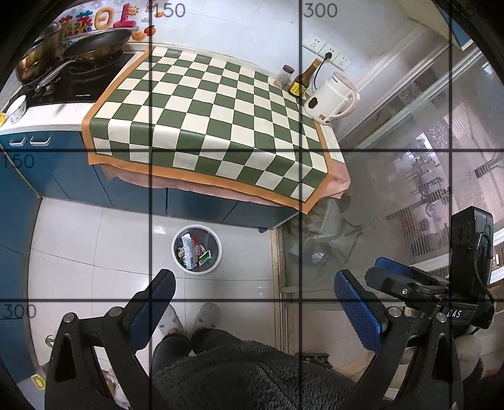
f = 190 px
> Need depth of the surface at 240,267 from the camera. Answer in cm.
119.9 cm
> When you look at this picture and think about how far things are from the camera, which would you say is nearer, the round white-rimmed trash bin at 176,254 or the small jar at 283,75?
The small jar
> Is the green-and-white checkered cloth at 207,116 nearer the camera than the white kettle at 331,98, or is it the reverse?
The green-and-white checkered cloth
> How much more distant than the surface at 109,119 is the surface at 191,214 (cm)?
66.4 cm
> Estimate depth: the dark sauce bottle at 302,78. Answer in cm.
67.6 cm
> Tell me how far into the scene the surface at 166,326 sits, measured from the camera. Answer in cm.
81.5 cm
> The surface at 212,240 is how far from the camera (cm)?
94.1 cm
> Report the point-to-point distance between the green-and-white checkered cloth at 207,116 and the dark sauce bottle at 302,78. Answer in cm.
50.0 cm
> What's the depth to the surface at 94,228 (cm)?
89.2 cm
